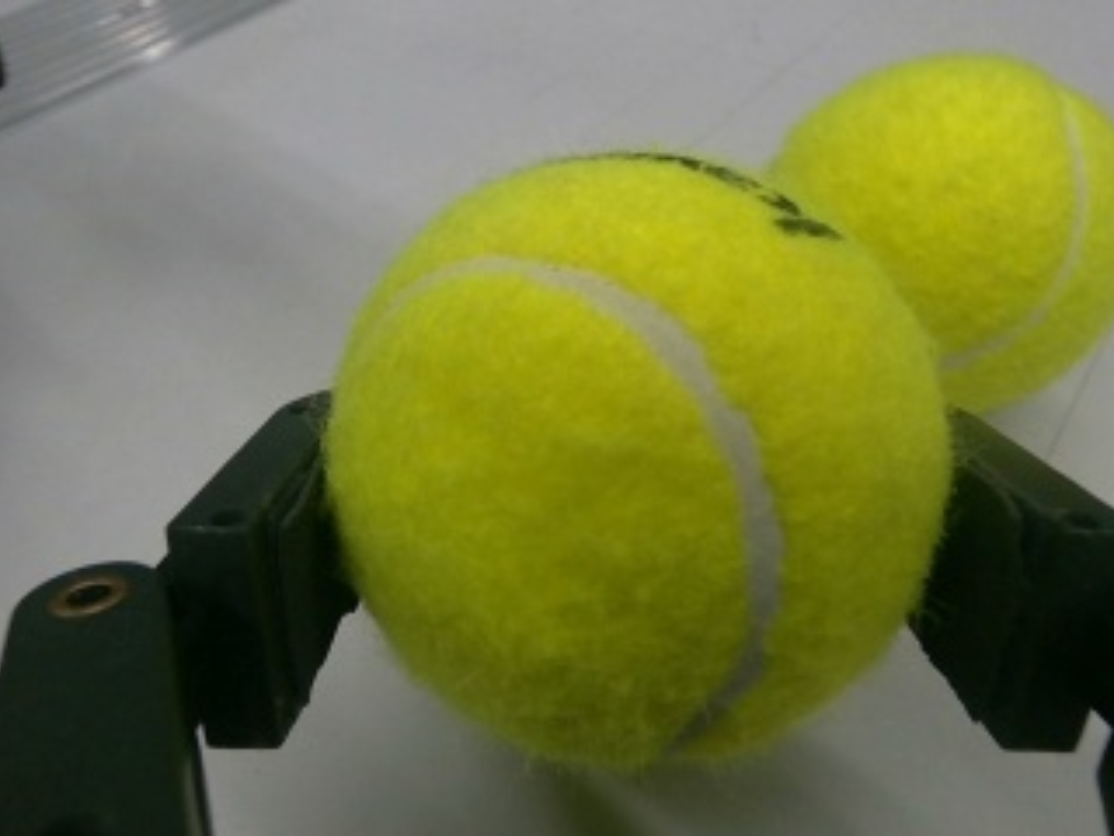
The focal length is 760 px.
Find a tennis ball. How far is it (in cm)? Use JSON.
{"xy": [638, 426], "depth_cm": 5.0}
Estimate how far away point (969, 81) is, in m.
0.116
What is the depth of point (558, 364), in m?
0.051
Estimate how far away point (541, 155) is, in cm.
22.8
